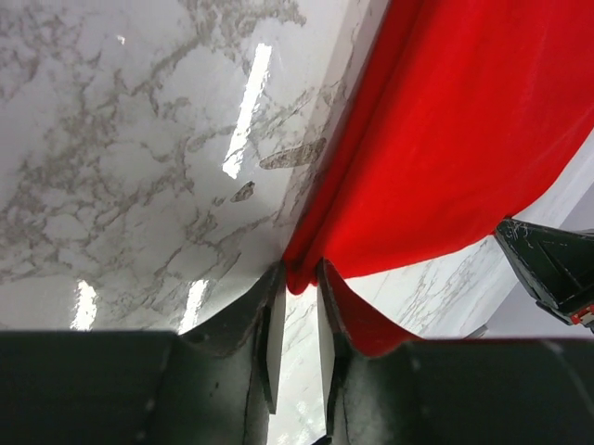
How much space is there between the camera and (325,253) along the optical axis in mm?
149

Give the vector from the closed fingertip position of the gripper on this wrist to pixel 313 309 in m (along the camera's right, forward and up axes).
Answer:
(0.008, 0.044, -0.027)

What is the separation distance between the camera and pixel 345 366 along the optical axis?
0.068m

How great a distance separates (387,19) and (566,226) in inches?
26.79

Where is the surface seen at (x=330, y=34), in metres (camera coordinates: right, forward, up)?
(0.008, 0.104, 0.054)

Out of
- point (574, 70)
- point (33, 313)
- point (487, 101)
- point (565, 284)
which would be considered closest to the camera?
point (33, 313)

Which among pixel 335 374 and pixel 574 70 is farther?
pixel 574 70

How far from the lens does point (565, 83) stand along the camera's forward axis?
0.219 meters

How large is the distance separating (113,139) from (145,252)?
36 mm

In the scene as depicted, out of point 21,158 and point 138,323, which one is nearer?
point 21,158

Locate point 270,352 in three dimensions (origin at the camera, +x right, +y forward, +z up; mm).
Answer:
(-9, 106, -38)

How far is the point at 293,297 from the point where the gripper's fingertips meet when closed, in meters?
0.029

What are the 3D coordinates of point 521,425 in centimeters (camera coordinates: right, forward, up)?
(1.8, 2.9, -1.6)

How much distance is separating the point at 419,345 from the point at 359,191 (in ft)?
0.348

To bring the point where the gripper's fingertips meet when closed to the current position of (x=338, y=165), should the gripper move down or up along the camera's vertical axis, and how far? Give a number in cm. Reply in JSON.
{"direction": "up", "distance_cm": 4.0}

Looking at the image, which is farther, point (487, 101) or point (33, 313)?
point (487, 101)

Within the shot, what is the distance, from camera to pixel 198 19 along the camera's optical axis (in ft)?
0.261

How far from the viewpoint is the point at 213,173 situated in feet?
0.345

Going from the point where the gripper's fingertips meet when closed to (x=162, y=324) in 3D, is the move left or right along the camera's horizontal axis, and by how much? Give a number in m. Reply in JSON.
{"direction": "left", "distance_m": 0.047}

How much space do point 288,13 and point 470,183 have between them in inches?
6.21

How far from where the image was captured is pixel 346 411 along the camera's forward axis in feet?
0.222

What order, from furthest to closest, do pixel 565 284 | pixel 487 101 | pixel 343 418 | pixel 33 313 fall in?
pixel 565 284 > pixel 487 101 > pixel 33 313 > pixel 343 418

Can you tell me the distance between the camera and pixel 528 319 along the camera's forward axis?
68.7cm

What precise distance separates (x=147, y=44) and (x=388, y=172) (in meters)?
0.099

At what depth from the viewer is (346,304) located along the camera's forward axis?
3.85 inches

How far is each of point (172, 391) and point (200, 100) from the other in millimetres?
72

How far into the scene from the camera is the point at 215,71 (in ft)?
0.291
